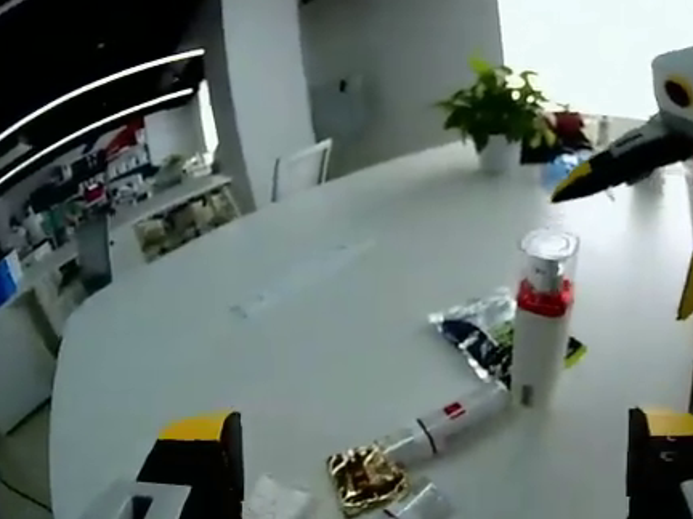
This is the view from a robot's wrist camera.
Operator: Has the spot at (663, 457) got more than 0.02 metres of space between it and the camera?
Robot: Yes
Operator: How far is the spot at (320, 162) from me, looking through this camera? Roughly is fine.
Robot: About 1.5 metres from the camera.
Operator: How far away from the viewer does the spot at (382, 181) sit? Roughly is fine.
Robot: Roughly 1.1 metres from the viewpoint.
